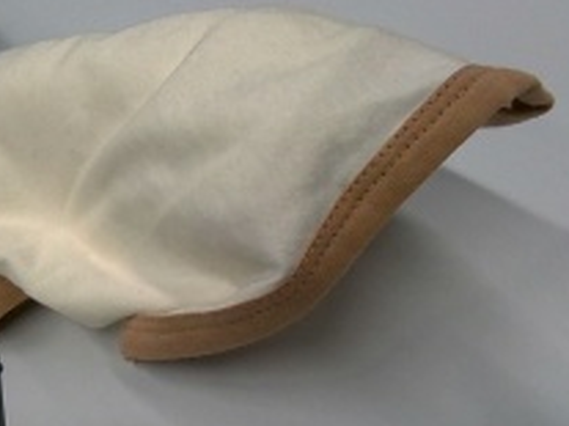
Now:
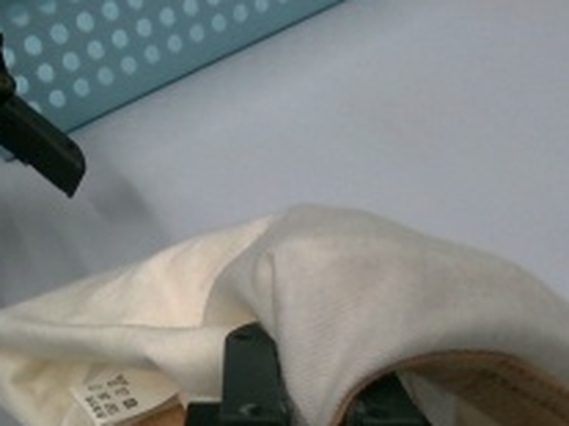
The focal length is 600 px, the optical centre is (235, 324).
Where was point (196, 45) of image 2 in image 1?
out of view
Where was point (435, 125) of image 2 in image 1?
out of view
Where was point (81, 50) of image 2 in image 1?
out of view
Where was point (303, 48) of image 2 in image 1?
out of view
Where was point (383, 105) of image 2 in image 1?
out of view
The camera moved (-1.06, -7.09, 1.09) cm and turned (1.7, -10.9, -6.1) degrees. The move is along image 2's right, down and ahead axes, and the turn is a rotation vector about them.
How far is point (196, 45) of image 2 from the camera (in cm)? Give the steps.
In image 1: out of view, so can't triangulate
Estimated depth ≈ 35.2 cm
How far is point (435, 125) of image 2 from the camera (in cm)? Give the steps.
In image 1: out of view, so can't triangulate
Estimated depth ≈ 28.5 cm
